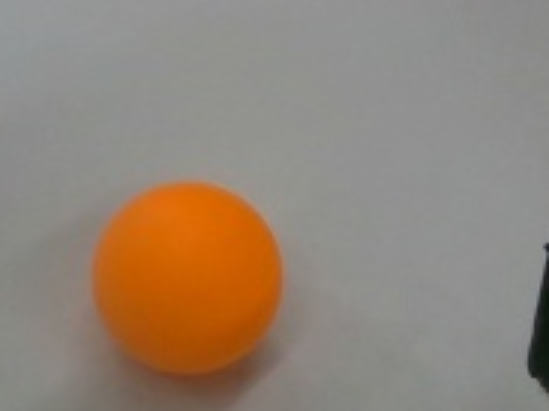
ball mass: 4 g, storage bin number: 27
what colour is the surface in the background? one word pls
Grey
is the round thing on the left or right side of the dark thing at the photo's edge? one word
Left
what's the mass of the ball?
The ball's mass is 4 g.
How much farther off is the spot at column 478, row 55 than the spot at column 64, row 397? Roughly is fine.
Approximately 12 centimeters
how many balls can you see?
There is one ball.
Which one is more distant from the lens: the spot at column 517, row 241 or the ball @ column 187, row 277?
The spot at column 517, row 241
